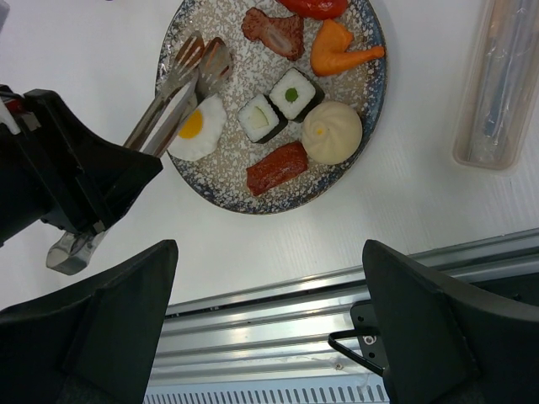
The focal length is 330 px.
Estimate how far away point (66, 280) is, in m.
0.552
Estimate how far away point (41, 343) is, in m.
0.064
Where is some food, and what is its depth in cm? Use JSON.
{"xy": [281, 34], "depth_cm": 33.7}
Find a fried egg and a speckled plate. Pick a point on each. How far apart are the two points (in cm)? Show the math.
Fried egg: at (195, 142), depth ~ 39.1 cm
Speckled plate: at (217, 176), depth ~ 39.6 cm
Gap in the image plane ~ 4.7 cm
Depth gap = 39.6 - 39.1 = 0.5 cm
Distance = sqrt(gap in the image plane**2 + depth gap**2) = sqrt(4.7**2 + 0.5**2) = 4.7 cm
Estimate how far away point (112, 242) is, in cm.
49.4
